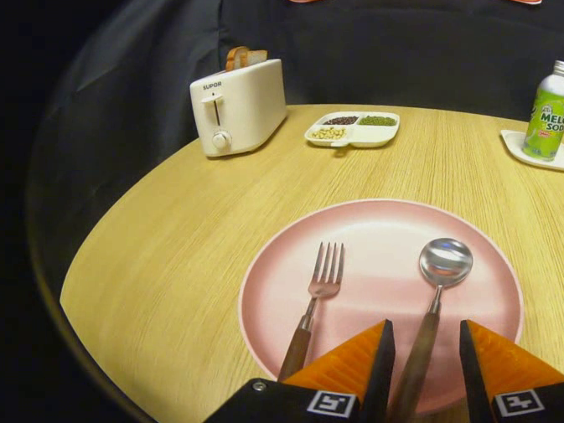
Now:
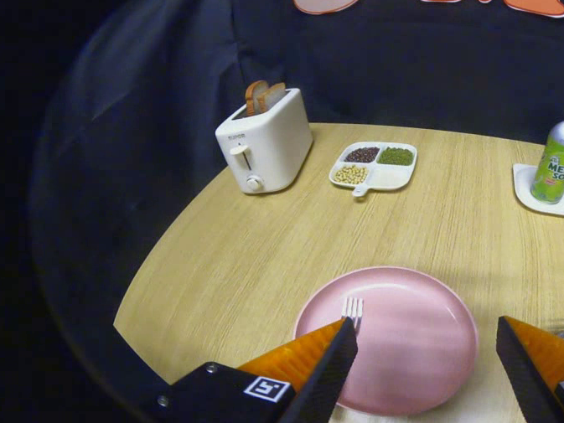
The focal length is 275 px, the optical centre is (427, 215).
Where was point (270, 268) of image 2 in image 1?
[226, 220]
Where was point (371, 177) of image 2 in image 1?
[352, 135]
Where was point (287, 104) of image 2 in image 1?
[268, 66]
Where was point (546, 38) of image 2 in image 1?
[522, 23]
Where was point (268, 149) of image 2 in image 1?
[242, 102]
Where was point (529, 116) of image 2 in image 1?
[509, 95]
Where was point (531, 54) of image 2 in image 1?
[509, 36]
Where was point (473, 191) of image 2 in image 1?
[462, 149]
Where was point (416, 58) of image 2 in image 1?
[397, 40]
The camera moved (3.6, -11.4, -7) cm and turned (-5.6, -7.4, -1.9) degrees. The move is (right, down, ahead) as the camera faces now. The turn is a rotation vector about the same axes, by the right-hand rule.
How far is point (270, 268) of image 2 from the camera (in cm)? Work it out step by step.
Same point in image 1: (226, 220)
Lens distortion: too large to triangulate
Depth ≈ 34.5 cm
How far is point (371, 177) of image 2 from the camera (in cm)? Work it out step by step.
Same point in image 1: (352, 135)
Lens distortion: too large to triangulate
Depth ≈ 48.5 cm
